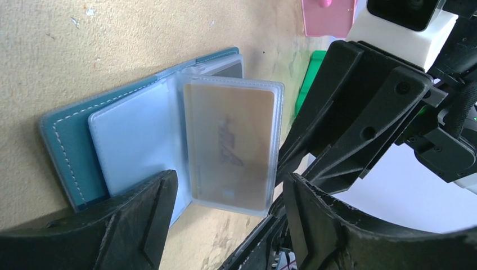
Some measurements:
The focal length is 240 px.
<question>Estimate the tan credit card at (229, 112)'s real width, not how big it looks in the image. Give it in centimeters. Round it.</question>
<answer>5 cm</answer>
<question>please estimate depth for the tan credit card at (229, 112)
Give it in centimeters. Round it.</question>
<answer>14 cm</answer>
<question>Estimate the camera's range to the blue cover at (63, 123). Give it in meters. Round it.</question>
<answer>0.09 m</answer>
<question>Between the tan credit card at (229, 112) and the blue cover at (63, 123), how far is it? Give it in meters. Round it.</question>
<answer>0.08 m</answer>
